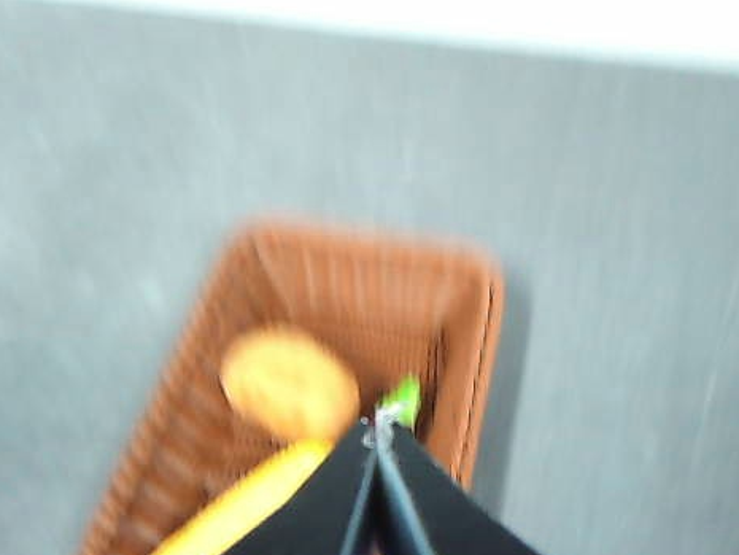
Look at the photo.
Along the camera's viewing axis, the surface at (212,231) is 59.2 centimetres out.
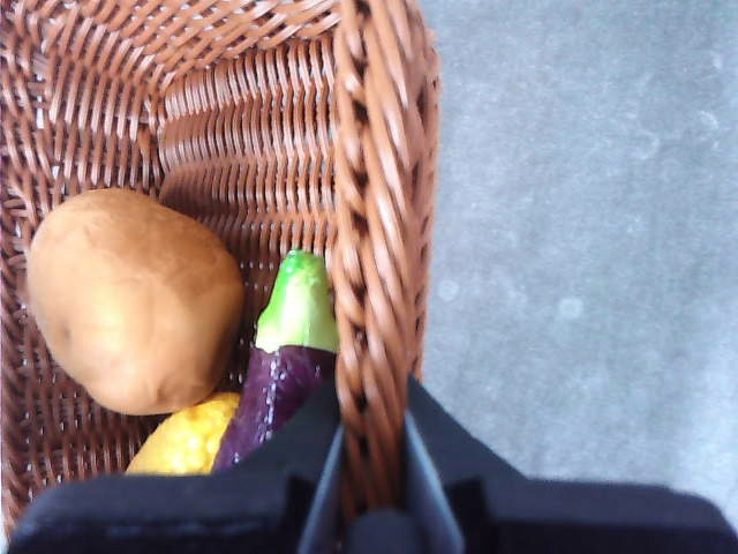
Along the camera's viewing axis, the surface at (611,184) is 25.1 centimetres out.
